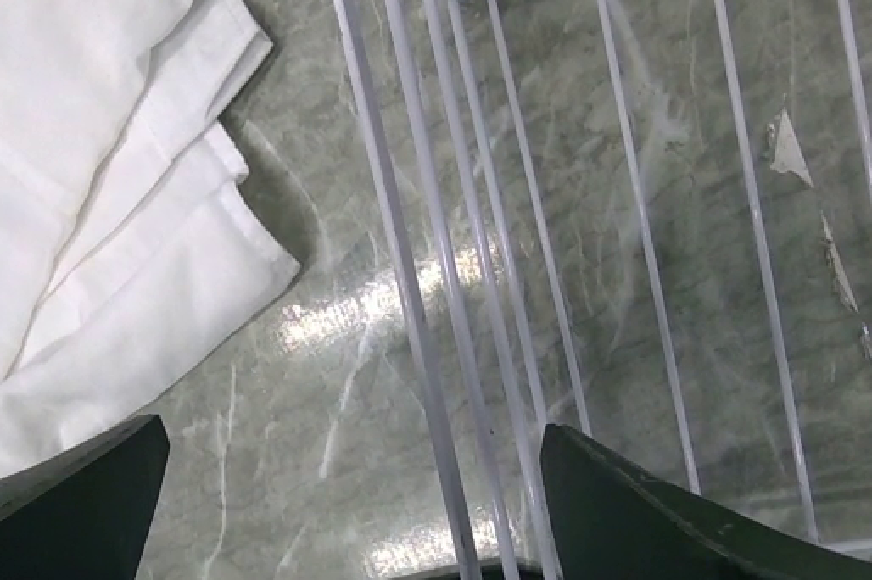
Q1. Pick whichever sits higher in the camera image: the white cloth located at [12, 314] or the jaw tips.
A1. the white cloth located at [12, 314]

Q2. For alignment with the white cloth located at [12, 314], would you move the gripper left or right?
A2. left

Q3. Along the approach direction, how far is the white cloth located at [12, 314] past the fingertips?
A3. around 106 millimeters

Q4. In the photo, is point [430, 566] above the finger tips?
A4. no

